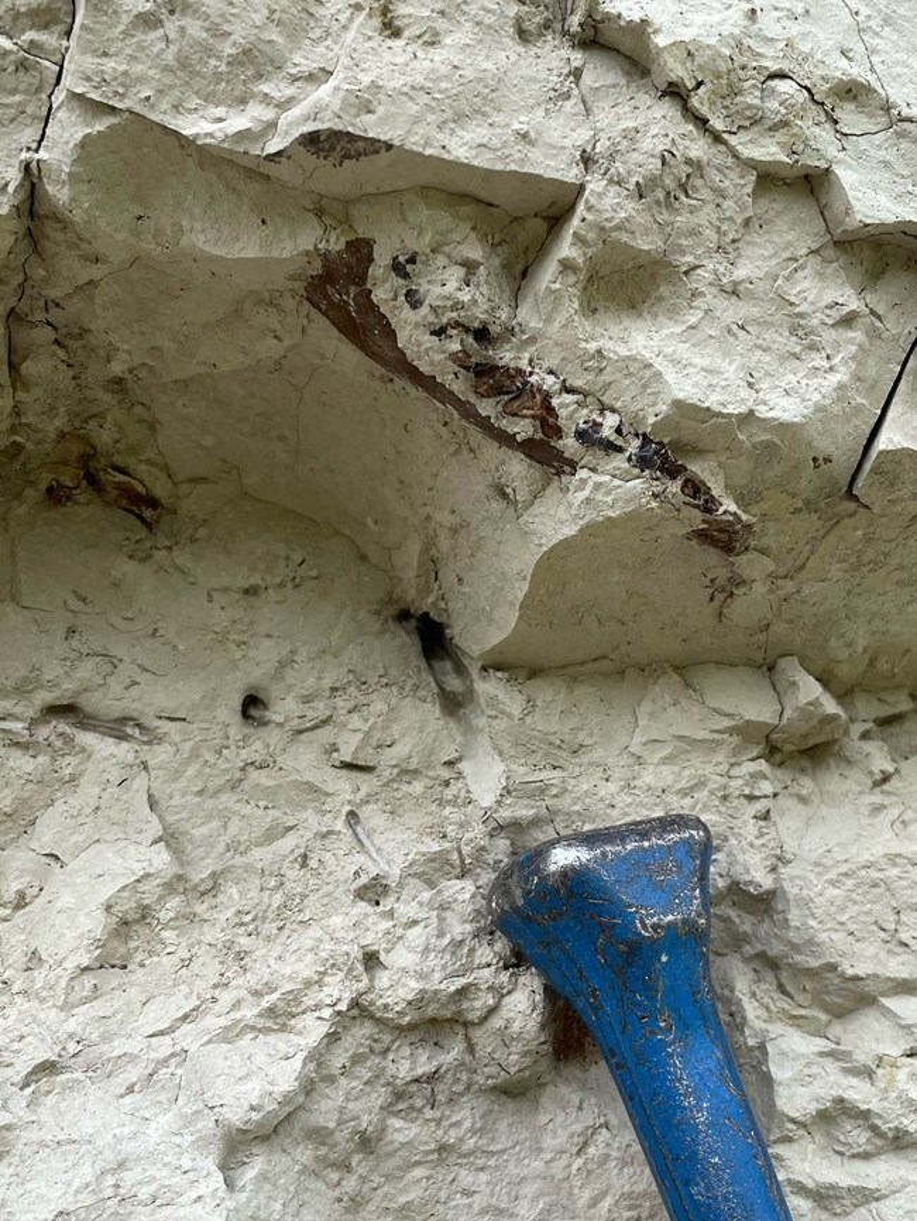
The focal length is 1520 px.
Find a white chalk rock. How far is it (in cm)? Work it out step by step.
Position in the image: (804, 709)
Endpoints: (783, 658), (818, 744)
Apparent size = √((818 − 783)² + (744 − 658)²) = 93 px
Actual size ≈ 1.9 cm
Distance from the camera = focal length × actual size ÷ apparent size = 1520 × 1.9 ÷ 93 = 31.1 cm
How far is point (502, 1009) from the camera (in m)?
0.283
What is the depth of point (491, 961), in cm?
28.5
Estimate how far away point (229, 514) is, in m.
0.319
